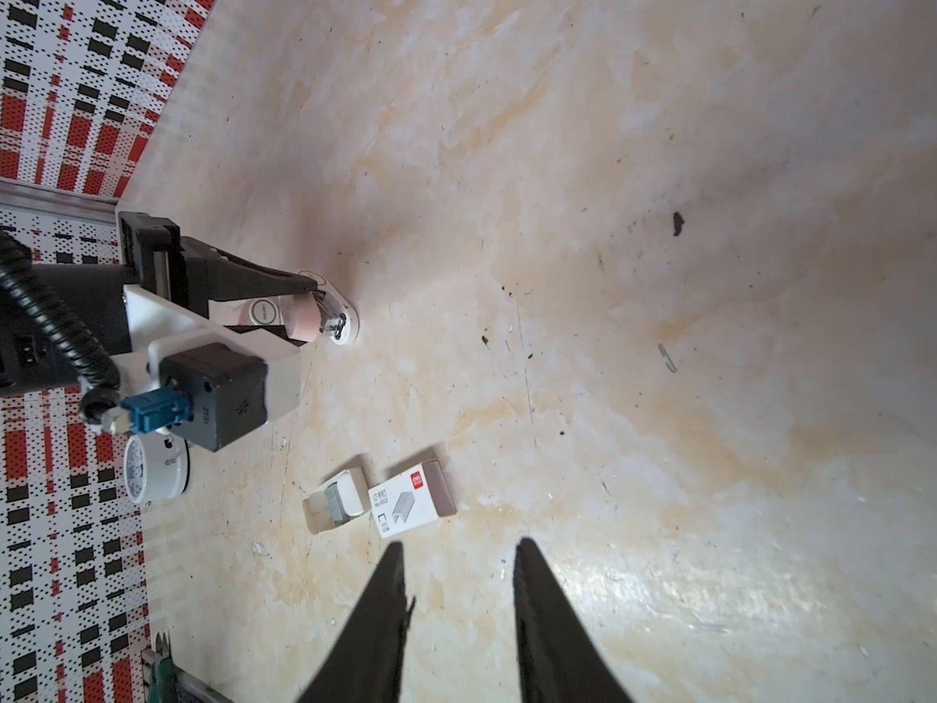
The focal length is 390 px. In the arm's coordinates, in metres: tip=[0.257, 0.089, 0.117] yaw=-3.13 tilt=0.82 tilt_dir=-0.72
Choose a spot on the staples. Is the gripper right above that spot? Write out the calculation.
Staples: at (337, 502)
Spot straight below the gripper: (600, 471)
Error right in the image ≈ -0.196 m
Error up in the image ≈ -0.052 m
Image right, in the arm's axes = (cos(yaw), sin(yaw)) = (cos(-3.13), sin(-3.13)) = (-1.000, -0.012)
Image up, in the arm's axes = (-sin(yaw), cos(yaw)) = (0.012, -1.000)
Move = error right × image right + error up × image up = -0.196 × (-1.000, -0.012) + (-0.052) × (0.012, -1.000) = (0.195, 0.054) m
Goal = tip + move = (0.257, 0.089) + (0.195, 0.054) = (0.452, 0.143) m
Length of the move = √(0.195² + 0.054²) = 0.202 m
Lined up (within 0.02 m)? 0.202 ≥ 0.02, so no
